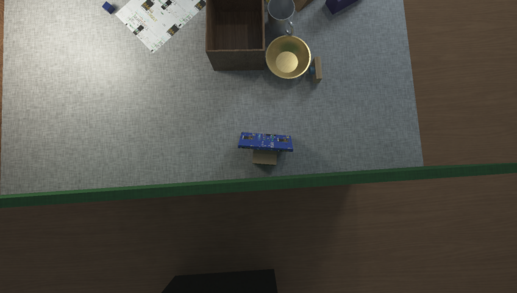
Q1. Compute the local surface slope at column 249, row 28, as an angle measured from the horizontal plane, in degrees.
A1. 0

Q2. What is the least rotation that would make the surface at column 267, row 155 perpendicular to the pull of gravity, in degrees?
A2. 0

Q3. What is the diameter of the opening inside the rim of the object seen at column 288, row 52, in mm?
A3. 147

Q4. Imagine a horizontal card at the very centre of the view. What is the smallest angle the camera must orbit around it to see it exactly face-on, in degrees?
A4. 5

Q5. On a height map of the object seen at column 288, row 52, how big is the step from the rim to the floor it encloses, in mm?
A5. 45

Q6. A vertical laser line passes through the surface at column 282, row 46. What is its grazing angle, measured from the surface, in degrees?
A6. 43

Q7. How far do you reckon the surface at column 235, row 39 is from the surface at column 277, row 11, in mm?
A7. 181

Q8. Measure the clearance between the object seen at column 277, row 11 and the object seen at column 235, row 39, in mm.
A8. 13

